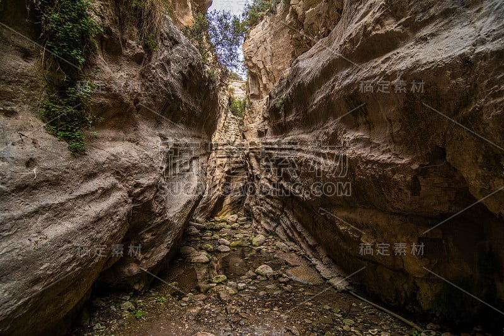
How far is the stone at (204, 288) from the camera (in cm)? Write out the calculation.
Edges: (195, 286), (210, 288)
Real size: about 34.8 cm
Size in pixels = sqrt((210 - 195)^2 + (288 - 286)^2) = 15 px
Focal length: about 230 px
Distance = focal length * real size / size in pixels = 230 * 34.8 / 15 = 533.6 cm
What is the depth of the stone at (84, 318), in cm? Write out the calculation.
Edges: (84, 307), (83, 326)
Real size: about 31.6 cm
Size in pixels = sqrt((84 - 83)^2 + (326 - 307)^2) = 19 px
Distance = focal length * real size / size in pixels = 230 * 31.6 / 19 = 382.5 cm
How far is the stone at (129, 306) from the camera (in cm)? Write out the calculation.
Edges: (120, 307), (135, 307)
Real size: about 28.2 cm
Size in pixels = 135 - 120 = 15 px
Distance = focal length * real size / size in pixels = 230 * 28.2 / 15 = 432.4 cm
